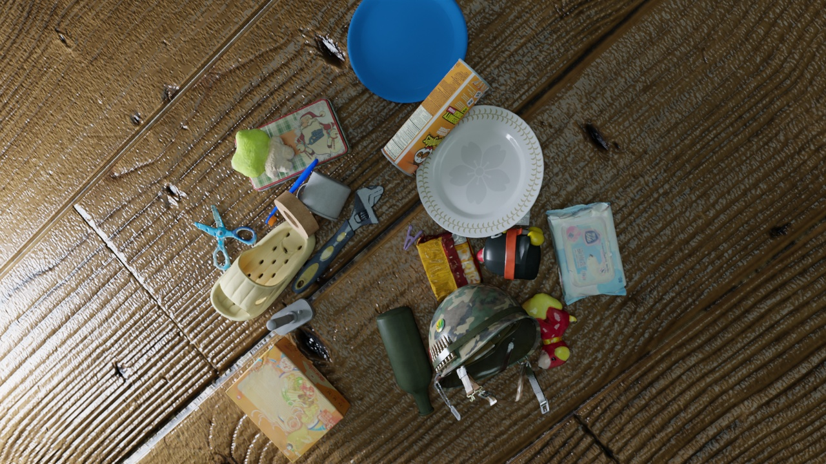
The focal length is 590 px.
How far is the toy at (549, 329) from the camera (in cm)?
110.0
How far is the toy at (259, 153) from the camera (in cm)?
110.1
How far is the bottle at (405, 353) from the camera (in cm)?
113.2
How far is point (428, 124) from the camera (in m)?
1.036
